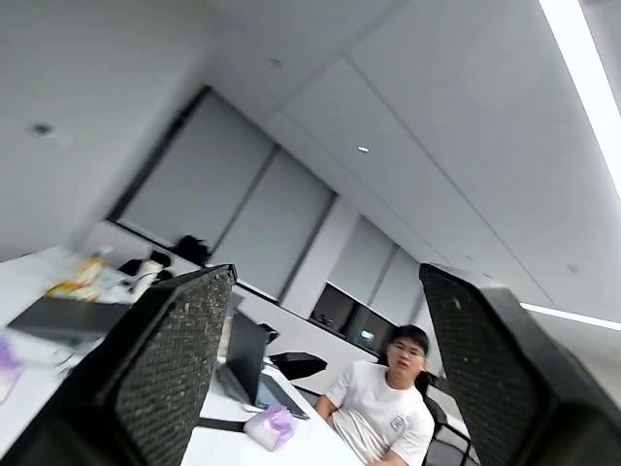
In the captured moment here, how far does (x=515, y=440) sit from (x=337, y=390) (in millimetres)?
1501

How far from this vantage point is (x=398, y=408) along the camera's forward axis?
1.288 m

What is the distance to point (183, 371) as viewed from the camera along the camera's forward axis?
71 millimetres

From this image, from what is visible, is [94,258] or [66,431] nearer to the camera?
[66,431]

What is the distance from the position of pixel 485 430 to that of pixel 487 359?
0.055ft

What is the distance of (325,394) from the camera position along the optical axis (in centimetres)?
142.1

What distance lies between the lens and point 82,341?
74.2 centimetres

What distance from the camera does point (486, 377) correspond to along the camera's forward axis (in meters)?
0.065

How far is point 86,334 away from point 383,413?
113.2 cm

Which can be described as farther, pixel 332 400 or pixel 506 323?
pixel 332 400

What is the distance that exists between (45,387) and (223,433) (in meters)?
0.356

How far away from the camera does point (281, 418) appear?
2.490 ft

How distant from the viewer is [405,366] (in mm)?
1314

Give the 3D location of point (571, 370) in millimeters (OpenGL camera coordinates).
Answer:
(43, -20, -50)

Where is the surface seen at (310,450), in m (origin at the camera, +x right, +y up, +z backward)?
(-0.029, -0.550, -0.819)

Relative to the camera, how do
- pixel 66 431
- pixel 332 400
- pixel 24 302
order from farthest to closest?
pixel 332 400
pixel 24 302
pixel 66 431

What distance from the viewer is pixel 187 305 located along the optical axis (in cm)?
7.2
